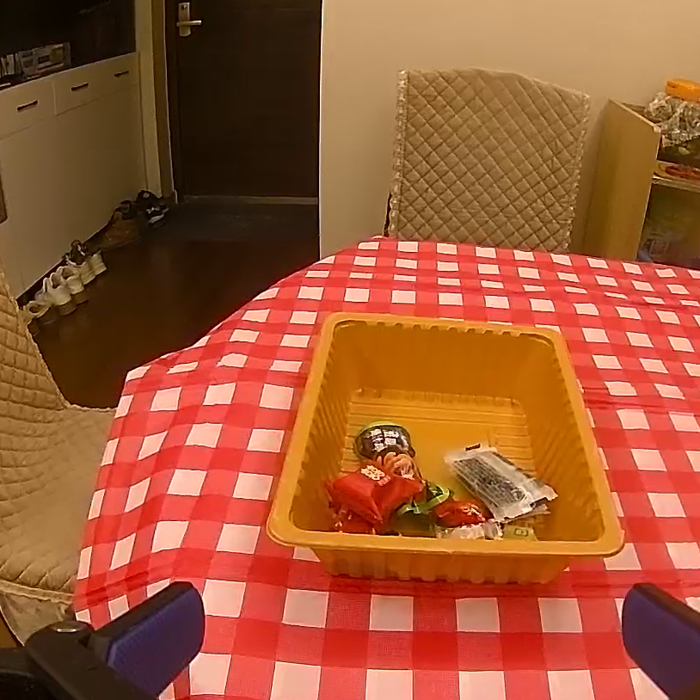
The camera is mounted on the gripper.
Laying a cloth over one half of the frame, left or right, which half leaves the part of the yellow tray at (457, 383) uncovered? left
If the camera panned left, would the yellow tray at (457, 383)'s distance from the centre of the view grow? yes
